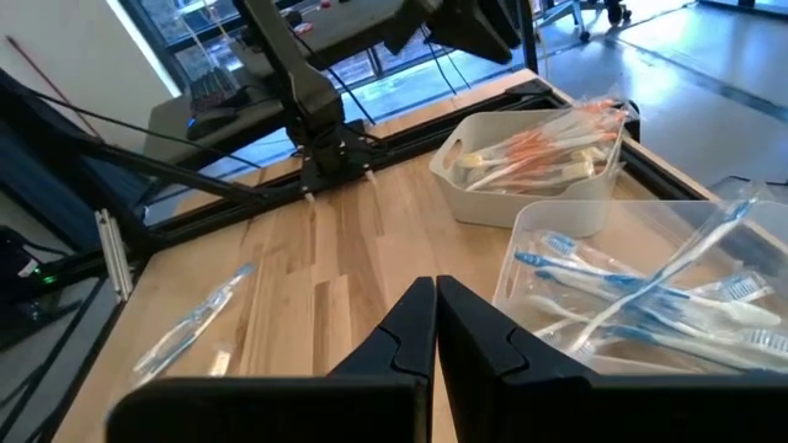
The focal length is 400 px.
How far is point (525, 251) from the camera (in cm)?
35.8
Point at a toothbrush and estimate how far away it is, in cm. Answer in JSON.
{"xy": [687, 257], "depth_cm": 28.4}
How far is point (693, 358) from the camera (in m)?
0.276
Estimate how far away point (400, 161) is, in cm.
67.4
